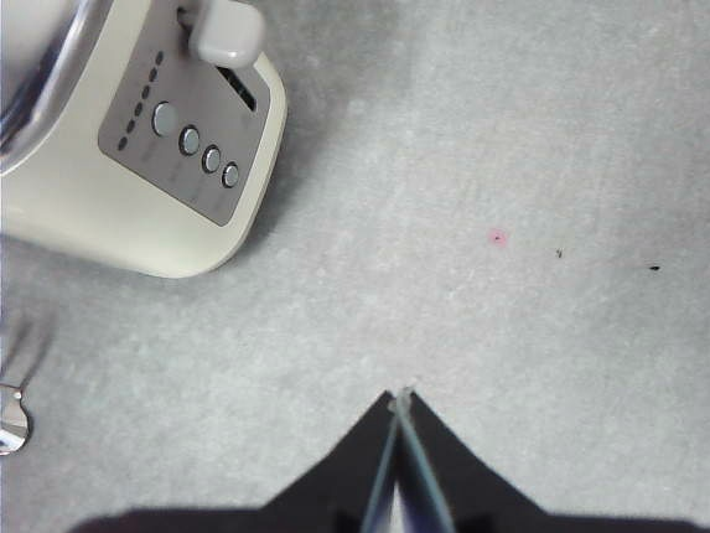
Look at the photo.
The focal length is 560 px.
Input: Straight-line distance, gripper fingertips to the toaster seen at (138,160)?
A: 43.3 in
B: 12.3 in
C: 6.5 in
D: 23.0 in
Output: C
